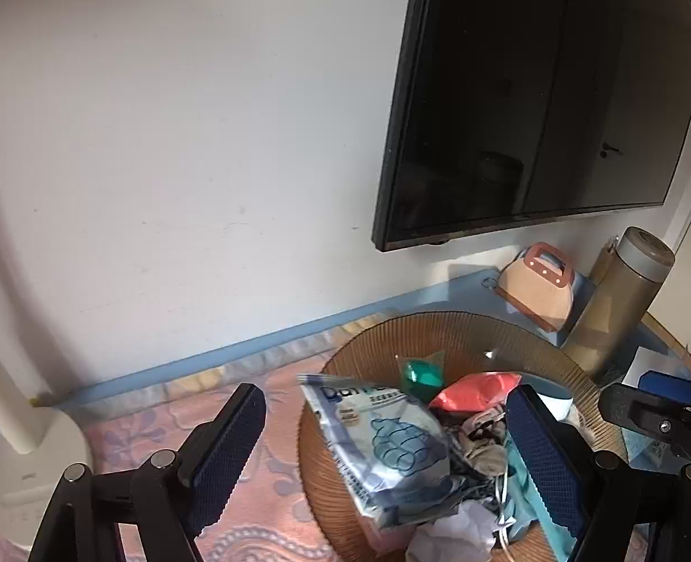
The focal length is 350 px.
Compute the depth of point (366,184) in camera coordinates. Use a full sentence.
Measured from the camera, point (366,184) is 0.336 meters away.
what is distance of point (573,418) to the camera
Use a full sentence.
The scene depth at point (573,418) is 0.235 meters.
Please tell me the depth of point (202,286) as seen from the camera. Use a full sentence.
Point (202,286) appears at a camera distance of 0.312 meters.
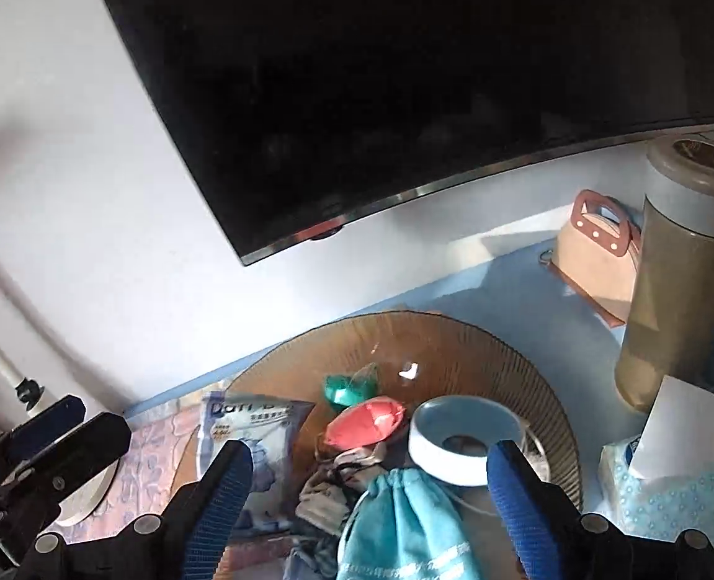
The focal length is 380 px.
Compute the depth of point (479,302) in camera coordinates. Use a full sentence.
Measured from the camera, point (479,302) is 0.378 meters away.
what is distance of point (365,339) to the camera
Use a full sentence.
The scene depth at point (365,339) is 0.292 meters.
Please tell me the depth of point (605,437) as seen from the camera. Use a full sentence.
Point (605,437) appears at a camera distance of 0.224 meters.
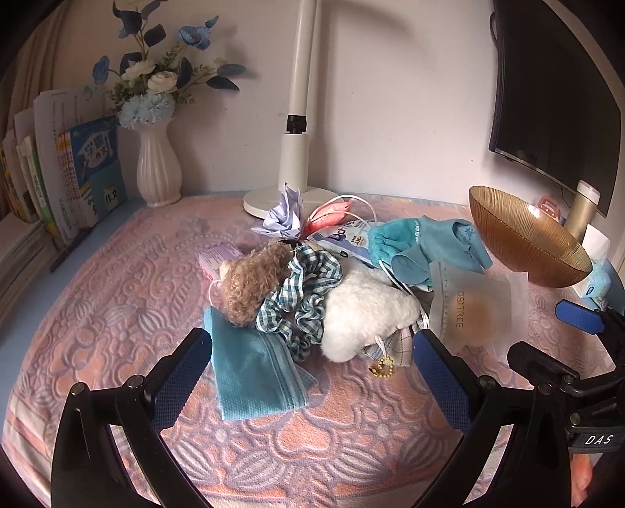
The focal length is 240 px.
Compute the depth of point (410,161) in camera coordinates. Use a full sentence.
Measured from the camera, point (410,161) is 0.433 meters away.
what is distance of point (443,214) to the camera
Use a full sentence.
The scene depth at point (443,214) is 0.390 meters.
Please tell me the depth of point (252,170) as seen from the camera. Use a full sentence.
Point (252,170) appears at a camera distance of 0.434 meters.
